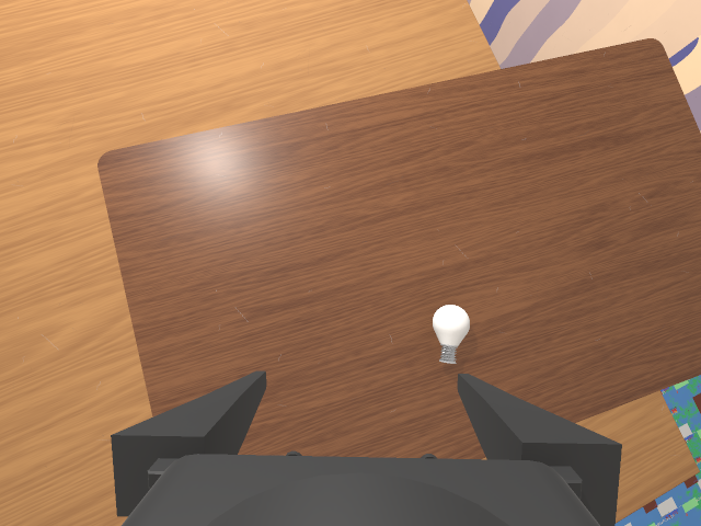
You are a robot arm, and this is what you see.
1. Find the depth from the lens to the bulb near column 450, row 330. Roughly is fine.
around 28 cm
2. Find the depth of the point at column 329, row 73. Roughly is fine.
around 33 cm
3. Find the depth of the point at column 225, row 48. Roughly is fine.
around 33 cm
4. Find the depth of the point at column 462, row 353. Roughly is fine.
around 31 cm
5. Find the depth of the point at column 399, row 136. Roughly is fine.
around 33 cm
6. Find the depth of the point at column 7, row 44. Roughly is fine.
around 30 cm
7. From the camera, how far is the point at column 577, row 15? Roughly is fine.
around 62 cm
